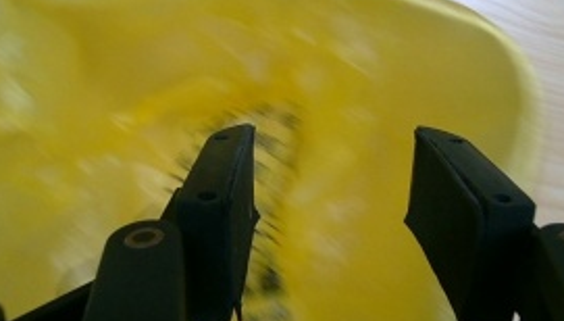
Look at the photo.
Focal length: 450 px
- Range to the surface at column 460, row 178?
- roughly 8.2 cm
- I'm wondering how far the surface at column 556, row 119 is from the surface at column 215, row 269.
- roughly 27.7 cm
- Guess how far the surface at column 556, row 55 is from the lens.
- roughly 27.3 cm
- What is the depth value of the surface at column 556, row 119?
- roughly 27.8 cm
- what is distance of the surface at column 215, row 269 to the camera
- roughly 7.7 cm
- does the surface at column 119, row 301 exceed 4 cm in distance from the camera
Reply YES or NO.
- YES
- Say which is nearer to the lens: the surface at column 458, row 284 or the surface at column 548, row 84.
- the surface at column 458, row 284
